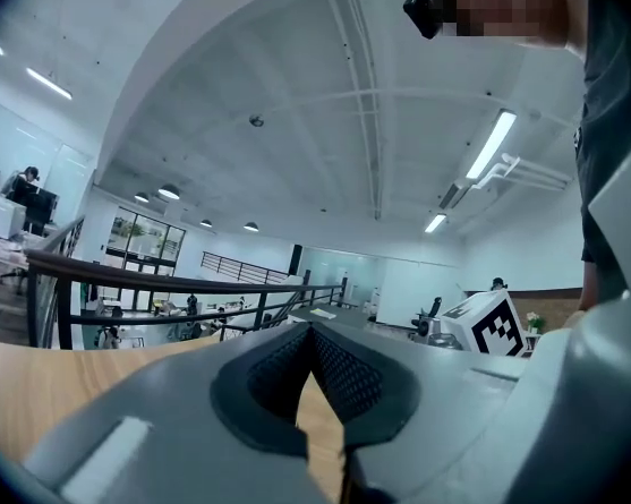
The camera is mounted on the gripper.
<question>Range to the spot at column 201, row 127?
A) 2.53 metres B) 1.25 metres</question>
<answer>A) 2.53 metres</answer>
<question>Range to the spot at column 215, row 104?
A) 0.60 metres B) 1.09 metres C) 0.32 metres D) 2.01 metres</question>
<answer>D) 2.01 metres</answer>
<question>Range to the spot at column 347, row 231?
A) 1.82 metres B) 3.21 metres C) 5.67 metres</question>
<answer>C) 5.67 metres</answer>
<question>Range to the spot at column 210, row 155?
A) 5.03 metres B) 2.41 metres C) 3.48 metres</question>
<answer>C) 3.48 metres</answer>
